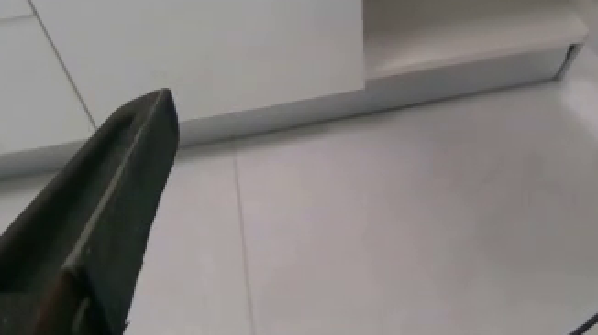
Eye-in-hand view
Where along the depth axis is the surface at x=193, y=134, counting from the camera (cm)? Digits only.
93.6
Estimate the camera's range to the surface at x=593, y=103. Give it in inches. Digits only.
37.7
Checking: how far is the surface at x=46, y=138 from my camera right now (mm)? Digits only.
843
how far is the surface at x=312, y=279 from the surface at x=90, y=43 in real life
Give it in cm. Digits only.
40.2
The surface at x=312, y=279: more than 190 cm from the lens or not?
Nope
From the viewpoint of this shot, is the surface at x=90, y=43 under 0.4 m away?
Nope
